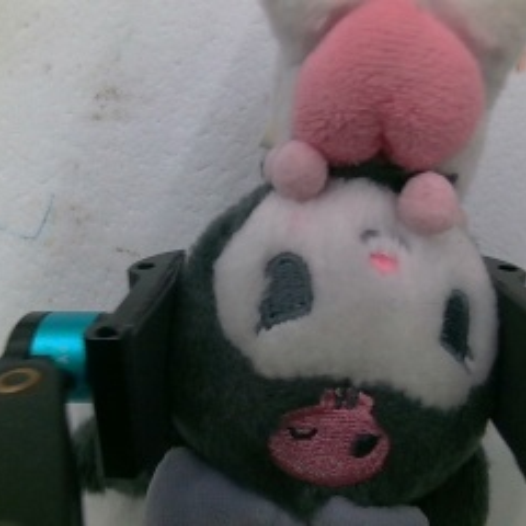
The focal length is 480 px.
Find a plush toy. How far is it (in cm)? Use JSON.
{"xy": [334, 356], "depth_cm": 7.0}
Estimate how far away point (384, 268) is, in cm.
7.1
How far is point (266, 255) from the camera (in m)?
0.075
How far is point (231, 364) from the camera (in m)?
0.074
